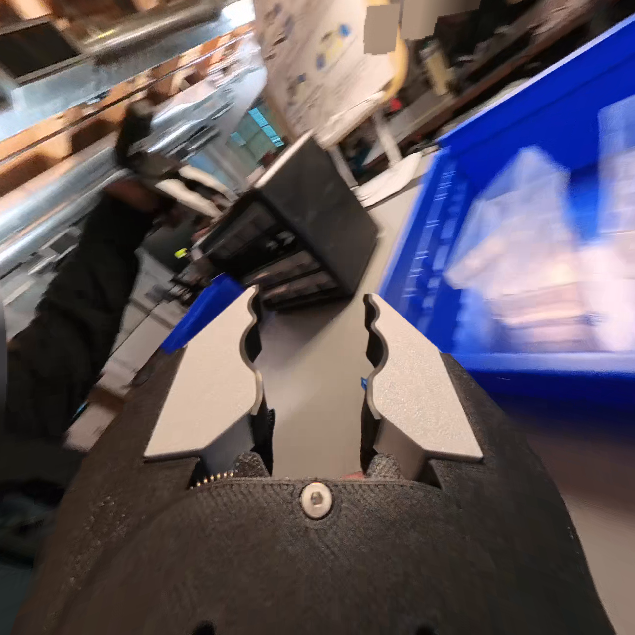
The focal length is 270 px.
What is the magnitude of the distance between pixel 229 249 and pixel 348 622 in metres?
0.51

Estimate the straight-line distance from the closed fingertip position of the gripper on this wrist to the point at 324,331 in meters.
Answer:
0.27

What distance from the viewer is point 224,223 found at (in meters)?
0.42

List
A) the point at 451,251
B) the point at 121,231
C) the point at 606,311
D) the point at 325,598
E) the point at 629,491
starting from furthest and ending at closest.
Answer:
the point at 121,231 > the point at 451,251 > the point at 606,311 > the point at 629,491 > the point at 325,598

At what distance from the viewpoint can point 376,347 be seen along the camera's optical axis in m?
0.10

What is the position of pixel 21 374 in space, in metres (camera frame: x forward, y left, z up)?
(0.375, 0.416, -0.080)

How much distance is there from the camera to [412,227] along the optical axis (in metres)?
0.24

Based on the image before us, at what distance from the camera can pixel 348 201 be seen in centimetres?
42.9

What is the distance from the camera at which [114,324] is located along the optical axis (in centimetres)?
47.8

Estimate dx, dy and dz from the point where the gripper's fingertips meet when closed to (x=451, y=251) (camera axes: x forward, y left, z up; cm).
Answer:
(12.0, -13.9, 5.3)

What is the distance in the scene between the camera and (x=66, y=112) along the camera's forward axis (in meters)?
3.47

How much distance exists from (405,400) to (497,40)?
219.6cm

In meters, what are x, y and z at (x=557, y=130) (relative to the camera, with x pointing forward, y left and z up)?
(0.271, -0.245, 0.190)

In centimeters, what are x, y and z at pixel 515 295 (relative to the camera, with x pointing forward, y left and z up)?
(20.3, -15.0, 1.7)

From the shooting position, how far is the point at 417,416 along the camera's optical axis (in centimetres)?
7.1

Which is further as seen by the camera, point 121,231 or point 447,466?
point 121,231

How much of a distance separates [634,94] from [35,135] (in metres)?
5.56

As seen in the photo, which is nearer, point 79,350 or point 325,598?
point 325,598

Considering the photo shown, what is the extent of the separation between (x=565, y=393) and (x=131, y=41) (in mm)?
4066

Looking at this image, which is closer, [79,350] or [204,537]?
[204,537]

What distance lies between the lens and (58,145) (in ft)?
12.52

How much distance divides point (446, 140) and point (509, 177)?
0.358 feet

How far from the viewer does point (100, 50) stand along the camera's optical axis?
7.697ft

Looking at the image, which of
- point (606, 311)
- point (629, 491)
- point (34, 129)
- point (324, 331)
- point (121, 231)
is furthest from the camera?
point (34, 129)

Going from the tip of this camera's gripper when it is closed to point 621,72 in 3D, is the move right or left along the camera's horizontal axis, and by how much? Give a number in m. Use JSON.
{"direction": "right", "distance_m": 0.262}

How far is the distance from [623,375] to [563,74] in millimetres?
291

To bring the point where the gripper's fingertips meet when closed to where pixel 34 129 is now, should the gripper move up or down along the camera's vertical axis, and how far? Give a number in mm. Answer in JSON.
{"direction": "up", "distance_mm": 2388}
